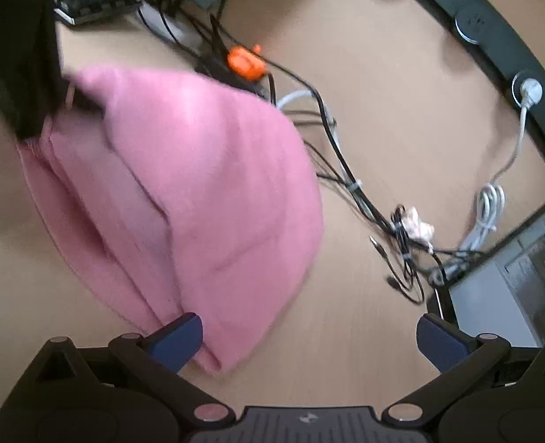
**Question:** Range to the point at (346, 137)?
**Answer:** 481mm

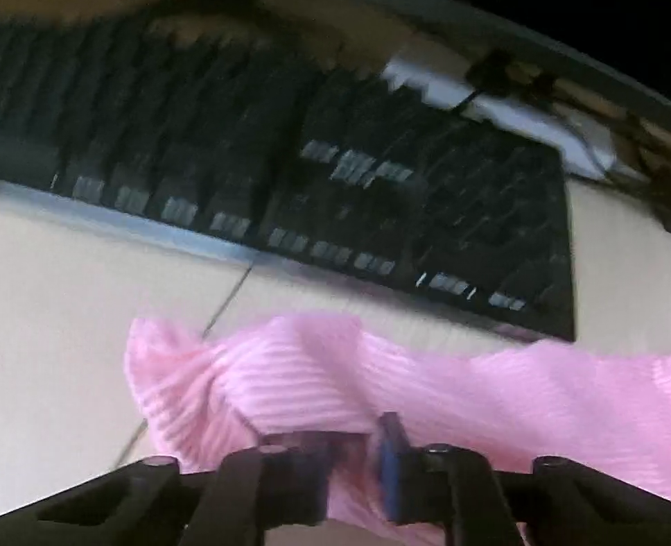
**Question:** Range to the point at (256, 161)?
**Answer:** 229mm

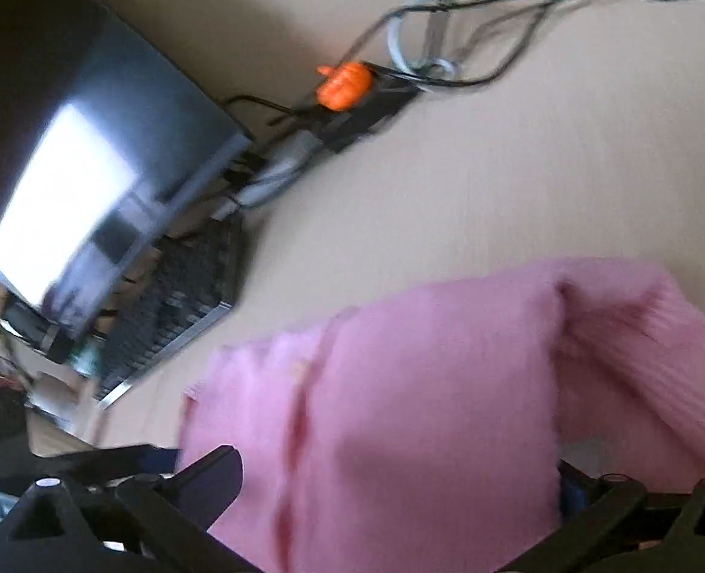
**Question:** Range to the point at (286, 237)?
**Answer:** 449mm

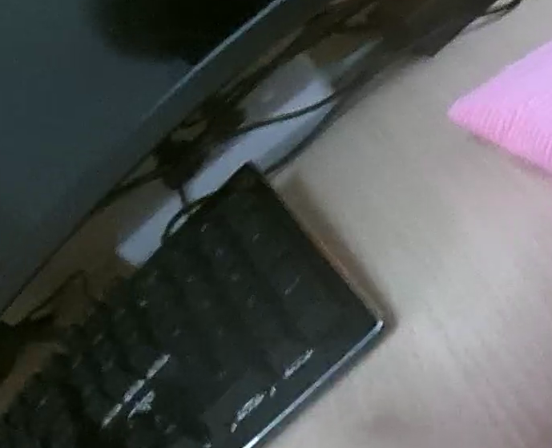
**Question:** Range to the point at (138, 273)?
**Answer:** 307mm

